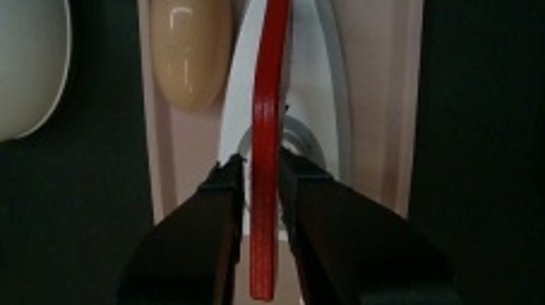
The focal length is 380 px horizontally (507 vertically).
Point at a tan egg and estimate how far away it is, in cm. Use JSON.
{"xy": [183, 27], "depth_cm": 18.9}
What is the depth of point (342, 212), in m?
0.093
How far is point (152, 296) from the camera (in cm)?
7.2
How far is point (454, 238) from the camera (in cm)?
21.7
